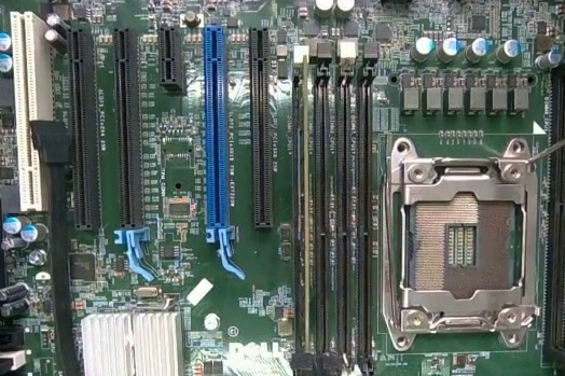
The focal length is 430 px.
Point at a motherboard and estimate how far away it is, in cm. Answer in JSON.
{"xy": [307, 166], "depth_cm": 19.9}
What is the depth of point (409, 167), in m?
0.198
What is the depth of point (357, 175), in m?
0.202
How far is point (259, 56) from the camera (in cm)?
19.2
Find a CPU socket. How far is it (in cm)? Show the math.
Pixel: (458, 227)
Endpoints: (459, 158), (459, 332)
Size in pixels = 332 − 158 = 174 px
Physical size ≈ 8.3 cm
Depth = focal length × physical size / size in pixels = 430 × 8.3 / 174 = 20.5 cm
